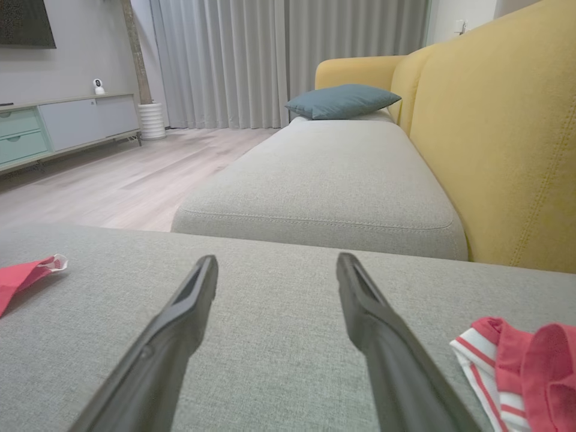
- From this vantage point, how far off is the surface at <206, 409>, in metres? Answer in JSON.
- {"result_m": 0.161}
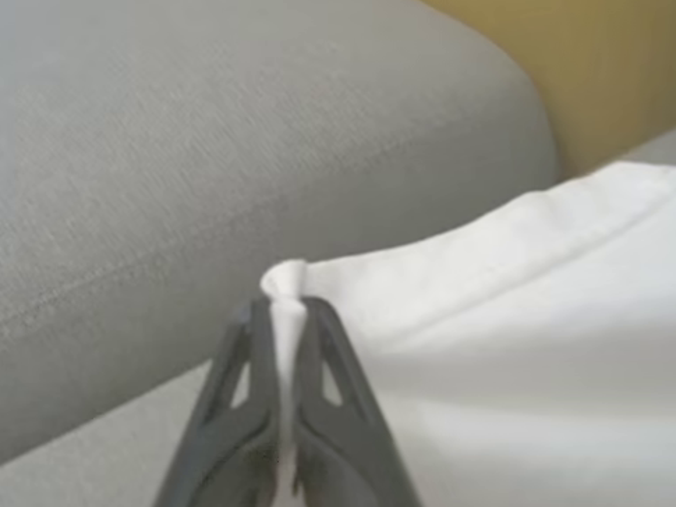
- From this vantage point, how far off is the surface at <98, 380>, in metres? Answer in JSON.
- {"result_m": 0.374}
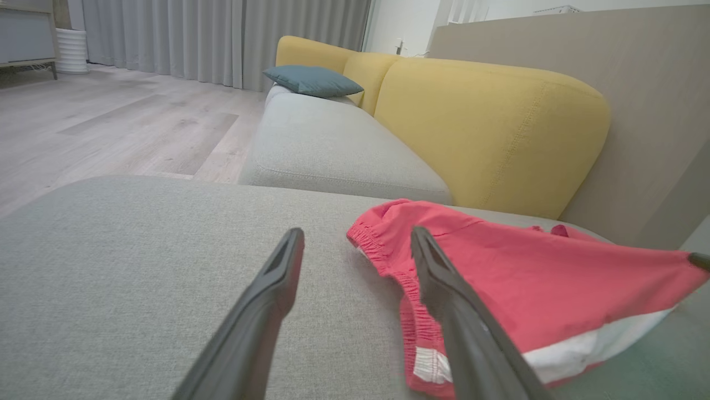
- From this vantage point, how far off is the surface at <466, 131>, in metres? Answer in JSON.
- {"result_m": 0.787}
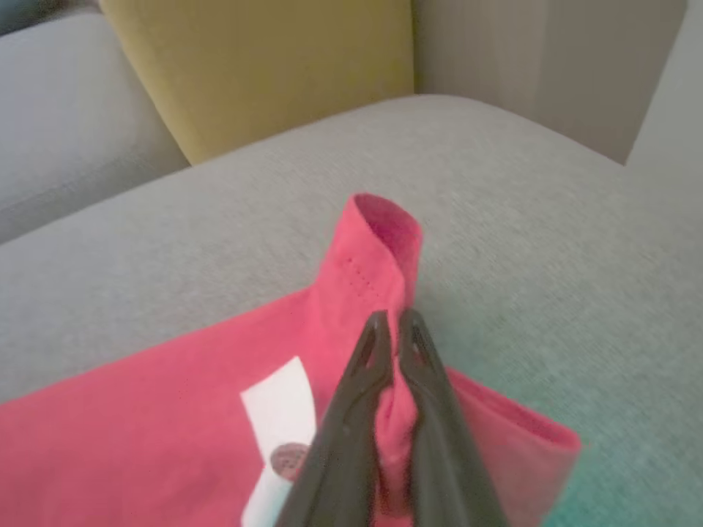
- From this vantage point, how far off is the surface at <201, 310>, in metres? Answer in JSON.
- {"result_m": 0.188}
